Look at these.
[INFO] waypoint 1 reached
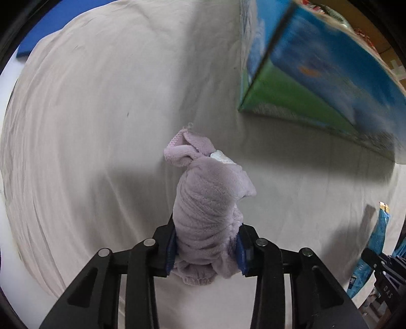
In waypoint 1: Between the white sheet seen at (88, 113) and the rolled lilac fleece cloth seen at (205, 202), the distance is 14 centimetres.
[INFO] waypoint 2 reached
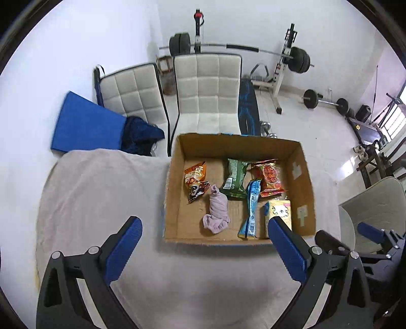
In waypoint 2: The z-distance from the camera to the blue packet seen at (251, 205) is 37 centimetres.
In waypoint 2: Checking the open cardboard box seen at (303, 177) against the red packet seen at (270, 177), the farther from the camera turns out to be the red packet.
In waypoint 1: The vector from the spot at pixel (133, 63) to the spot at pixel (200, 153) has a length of 11 centimetres.
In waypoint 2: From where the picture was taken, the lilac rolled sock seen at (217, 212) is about 35 centimetres away.
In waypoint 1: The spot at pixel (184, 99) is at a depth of 11 centimetres.
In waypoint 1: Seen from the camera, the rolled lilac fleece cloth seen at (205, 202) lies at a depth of 8 centimetres.
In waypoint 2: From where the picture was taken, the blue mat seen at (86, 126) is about 59 centimetres away.
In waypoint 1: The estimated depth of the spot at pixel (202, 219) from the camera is 8 centimetres.
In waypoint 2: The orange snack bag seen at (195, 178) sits 38 centimetres from the camera.
